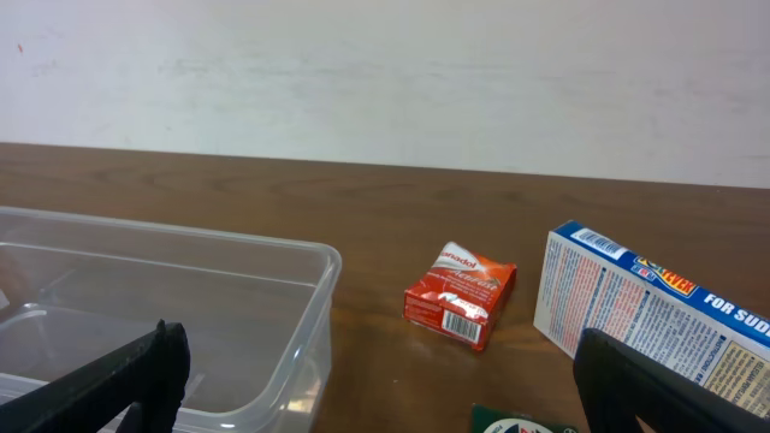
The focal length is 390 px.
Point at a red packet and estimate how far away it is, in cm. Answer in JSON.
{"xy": [461, 295], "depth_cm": 30.9}
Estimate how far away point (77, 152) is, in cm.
67.4
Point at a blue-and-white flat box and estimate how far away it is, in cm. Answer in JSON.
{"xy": [651, 304], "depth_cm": 22.5}
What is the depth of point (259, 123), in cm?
61.3
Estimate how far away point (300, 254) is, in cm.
26.1
